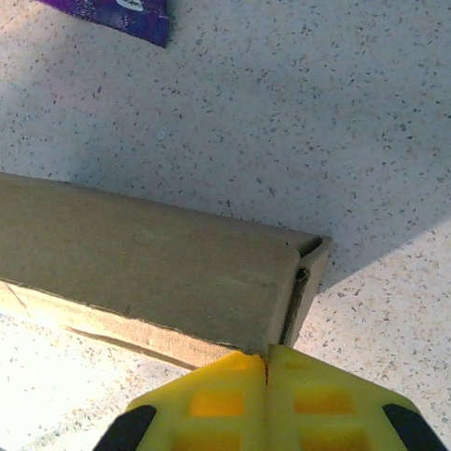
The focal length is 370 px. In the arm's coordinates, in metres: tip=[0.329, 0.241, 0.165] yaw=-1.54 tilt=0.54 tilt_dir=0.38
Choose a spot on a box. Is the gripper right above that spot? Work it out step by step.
Box: pixel (130, 263)
Where the gripper would land: (314, 291)
Gap right in the image ≈ -0.041 m
Gap up in the image ≈ 0.025 m
Image right, in the arm's axes = (cos(yaw), sin(yaw)) = (cos(-1.54), sin(-1.54)) = (0.031, -1.000)
Image up, in the arm's axes = (-sin(yaw), cos(yaw)) = (1.000, 0.031)
Move = gap right × image right + gap up × image up = -0.041 × (0.031, -1.000) + 0.025 × (1.000, 0.031) = (0.024, 0.042) m
Goal = tip + move = (0.329, 0.241) + (0.024, 0.042) = (0.353, 0.283) m
Length of the move = √(0.024² + 0.042²) = 0.048 m
Lined up (within 0.02 m)? 0.048 ≥ 0.02, so no
